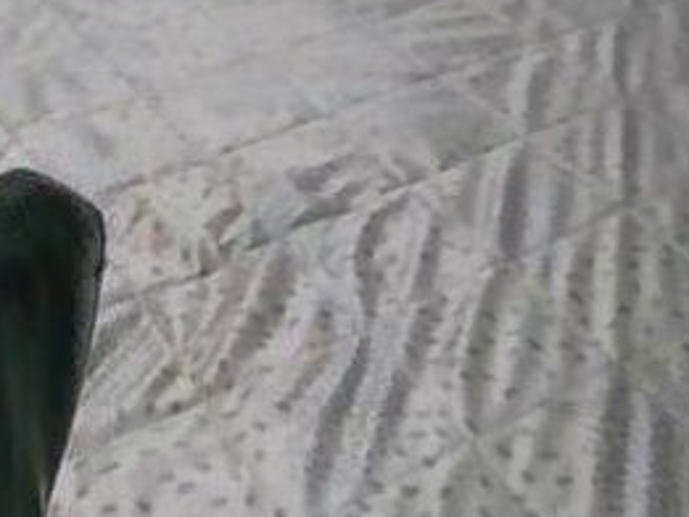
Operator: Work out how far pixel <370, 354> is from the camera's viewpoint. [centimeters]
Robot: 57.5
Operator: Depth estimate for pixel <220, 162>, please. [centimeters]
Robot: 70.5
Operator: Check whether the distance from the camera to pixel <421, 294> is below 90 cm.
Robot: yes
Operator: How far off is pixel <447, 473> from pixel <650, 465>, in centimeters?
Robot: 9.7
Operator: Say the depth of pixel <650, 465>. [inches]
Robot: 20.3
